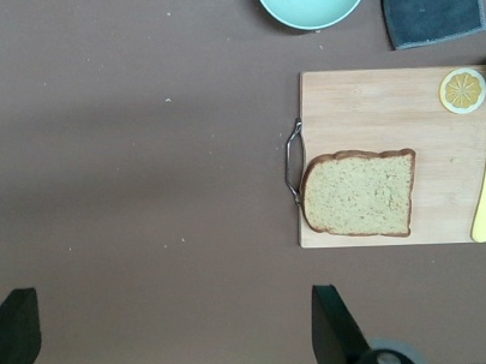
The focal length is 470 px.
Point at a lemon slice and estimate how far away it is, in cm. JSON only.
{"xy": [463, 87], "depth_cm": 58.5}
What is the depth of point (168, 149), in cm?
60.9
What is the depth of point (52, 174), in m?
0.615
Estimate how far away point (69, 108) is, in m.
0.597
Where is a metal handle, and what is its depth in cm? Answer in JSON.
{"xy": [298, 121], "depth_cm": 60.2}
